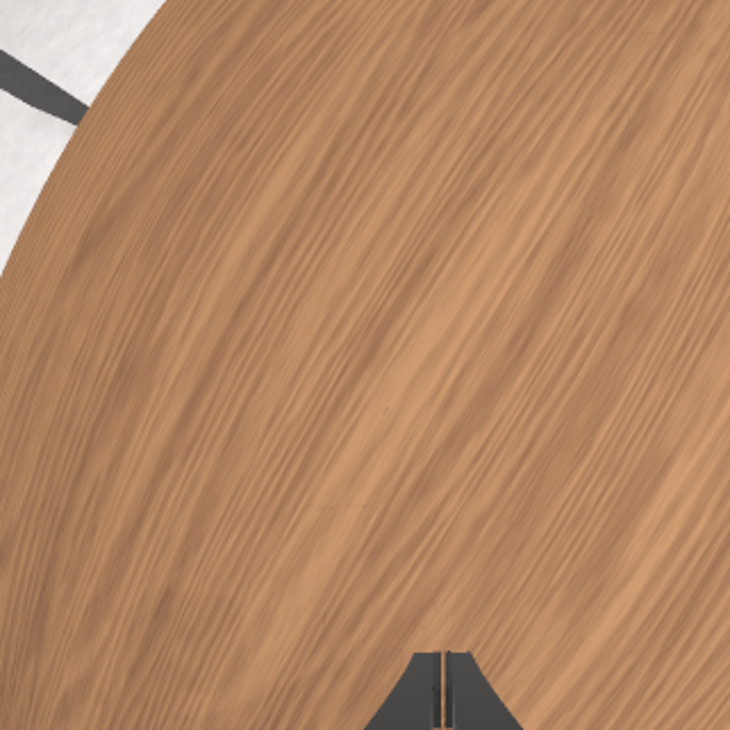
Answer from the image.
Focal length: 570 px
Is the spot at [585, 167] left or right of the robot hand?
(1) right
(2) left
(1)

You're looking through the wrist camera. How would you move to aim straight at the spot at [153, 674]?
(1) 121 mm left and 45 mm down
(2) 121 mm right and 45 mm up
(3) 121 mm right and 45 mm down
(4) 121 mm left and 45 mm up
(1)

How far must you still advance to be level with the spot at [153, 674]?
(1) 70 mm
(2) 112 mm
(1)

how far ahead along the gripper direction is the spot at [585, 167]
(1) 14 mm
(2) 49 mm
(3) 26 mm
(4) 8 mm
(2)

